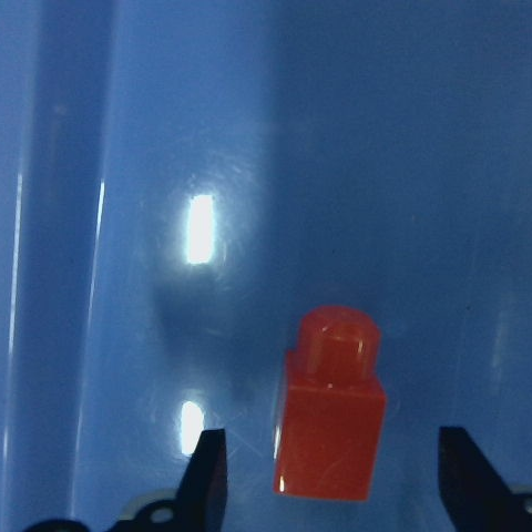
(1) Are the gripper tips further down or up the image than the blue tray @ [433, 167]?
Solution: down
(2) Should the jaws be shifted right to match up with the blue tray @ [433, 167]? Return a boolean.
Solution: true
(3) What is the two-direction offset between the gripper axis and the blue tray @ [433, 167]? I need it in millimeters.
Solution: right: 38 mm; up: 90 mm
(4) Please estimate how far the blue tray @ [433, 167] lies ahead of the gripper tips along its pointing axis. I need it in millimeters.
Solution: 32 mm
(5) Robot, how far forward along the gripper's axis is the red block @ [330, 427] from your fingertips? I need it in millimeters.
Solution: 7 mm
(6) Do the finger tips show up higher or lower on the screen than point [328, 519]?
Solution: higher
